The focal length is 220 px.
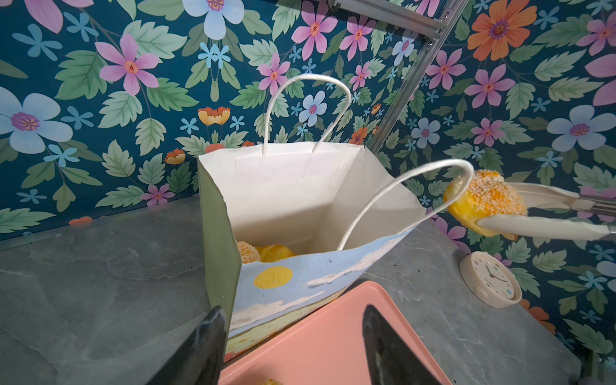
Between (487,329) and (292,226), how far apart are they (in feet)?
1.616

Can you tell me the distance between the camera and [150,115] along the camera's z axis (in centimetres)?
36.3

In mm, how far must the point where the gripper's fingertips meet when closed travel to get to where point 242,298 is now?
88

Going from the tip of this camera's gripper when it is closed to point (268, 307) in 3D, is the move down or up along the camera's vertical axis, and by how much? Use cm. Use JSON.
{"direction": "down", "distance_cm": 5.0}

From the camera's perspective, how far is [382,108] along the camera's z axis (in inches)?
28.17

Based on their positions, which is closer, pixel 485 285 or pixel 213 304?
pixel 213 304

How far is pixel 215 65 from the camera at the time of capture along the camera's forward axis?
14.42 inches

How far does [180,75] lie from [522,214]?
18.74 inches

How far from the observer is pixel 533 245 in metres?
0.548

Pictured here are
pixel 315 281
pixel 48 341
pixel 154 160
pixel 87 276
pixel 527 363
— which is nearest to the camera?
pixel 315 281

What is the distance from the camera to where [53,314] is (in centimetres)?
30.1

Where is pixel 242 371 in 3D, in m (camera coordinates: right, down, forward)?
(-0.076, 0.240, 0.312)

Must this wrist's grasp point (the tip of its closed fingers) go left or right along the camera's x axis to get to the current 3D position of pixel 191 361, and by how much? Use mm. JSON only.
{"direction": "left", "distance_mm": 31}

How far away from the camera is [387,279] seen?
48.6 centimetres

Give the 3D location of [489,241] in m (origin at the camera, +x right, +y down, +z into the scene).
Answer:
(0.562, 0.127, 0.620)

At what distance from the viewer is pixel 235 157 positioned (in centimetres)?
21.9

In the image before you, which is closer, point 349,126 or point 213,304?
point 213,304

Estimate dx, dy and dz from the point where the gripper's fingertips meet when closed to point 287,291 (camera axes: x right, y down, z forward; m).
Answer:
(-0.006, 0.029, 0.096)

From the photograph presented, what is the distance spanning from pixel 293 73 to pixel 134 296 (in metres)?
0.479

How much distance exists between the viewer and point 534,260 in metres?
0.553

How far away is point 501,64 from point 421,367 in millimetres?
735

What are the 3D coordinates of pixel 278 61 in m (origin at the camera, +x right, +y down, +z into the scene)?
(-0.033, -0.244, 0.421)

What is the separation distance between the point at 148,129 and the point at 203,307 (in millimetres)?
299

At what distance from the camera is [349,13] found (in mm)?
434

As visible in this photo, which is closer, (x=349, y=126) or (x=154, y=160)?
(x=154, y=160)

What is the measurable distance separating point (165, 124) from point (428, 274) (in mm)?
652

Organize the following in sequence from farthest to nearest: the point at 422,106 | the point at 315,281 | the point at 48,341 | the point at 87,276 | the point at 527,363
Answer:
the point at 422,106 → the point at 527,363 → the point at 87,276 → the point at 48,341 → the point at 315,281
